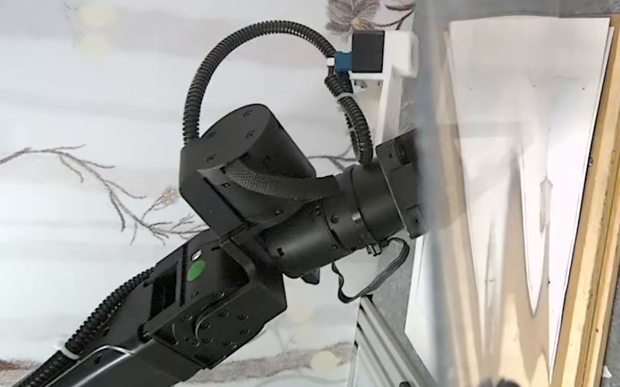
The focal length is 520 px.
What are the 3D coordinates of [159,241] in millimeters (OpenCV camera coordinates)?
(-191, 56, 851)

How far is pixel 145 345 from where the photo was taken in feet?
1.406

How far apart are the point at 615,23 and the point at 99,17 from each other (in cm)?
64.5

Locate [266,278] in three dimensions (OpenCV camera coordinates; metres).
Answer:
(-0.024, 0.055, 0.413)

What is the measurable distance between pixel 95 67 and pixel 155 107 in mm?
80

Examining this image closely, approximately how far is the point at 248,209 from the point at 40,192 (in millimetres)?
508

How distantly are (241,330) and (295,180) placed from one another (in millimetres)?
113

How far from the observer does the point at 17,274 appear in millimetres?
831

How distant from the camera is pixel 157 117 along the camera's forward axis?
31.83 inches

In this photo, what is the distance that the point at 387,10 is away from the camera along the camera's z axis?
819 millimetres

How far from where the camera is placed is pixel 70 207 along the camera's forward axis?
2.691 feet

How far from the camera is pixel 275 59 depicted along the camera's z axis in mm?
812

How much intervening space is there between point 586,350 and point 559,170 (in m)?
0.141

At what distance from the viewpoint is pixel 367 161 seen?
38.7cm

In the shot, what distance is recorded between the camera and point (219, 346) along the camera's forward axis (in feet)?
1.410

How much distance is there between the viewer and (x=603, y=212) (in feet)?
1.129

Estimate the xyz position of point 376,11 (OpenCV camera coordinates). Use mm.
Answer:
(104, -271, 817)
